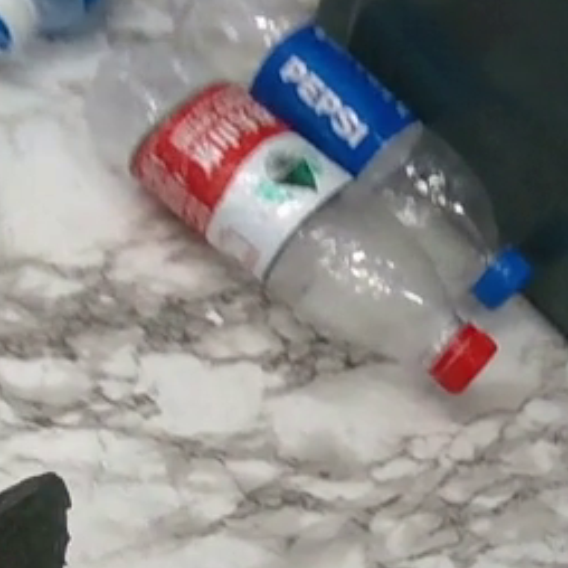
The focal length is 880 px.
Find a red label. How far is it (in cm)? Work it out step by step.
Position in the image: (193, 153)
Edges: (162, 201), (247, 94)
Size in pixels = sqrt((247 - 162)**2 + (201 - 94)**2) = 137 px
Real size ~ 6.5 cm
Distance = focal length * real size / size in pixels = 880 * 6.5 / 137 = 41.8 cm
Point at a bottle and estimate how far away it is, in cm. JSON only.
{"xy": [242, 19], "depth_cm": 44.9}
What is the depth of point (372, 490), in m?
0.396
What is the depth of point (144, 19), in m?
0.490
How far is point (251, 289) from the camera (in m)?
0.426
